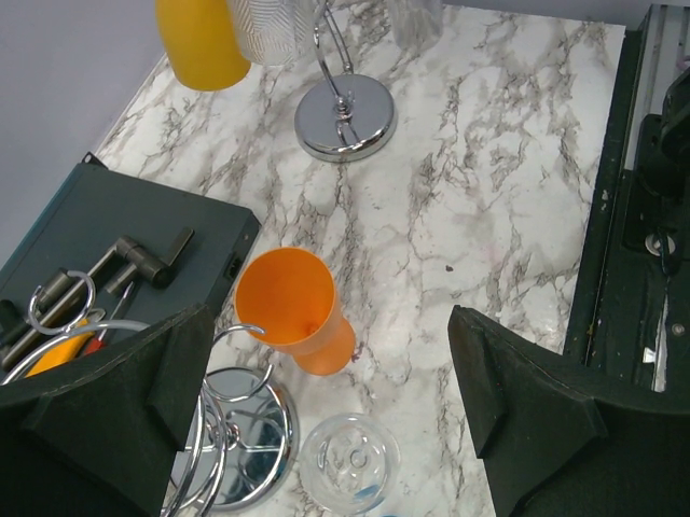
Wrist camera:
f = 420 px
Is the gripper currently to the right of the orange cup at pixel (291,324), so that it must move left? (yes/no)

Yes

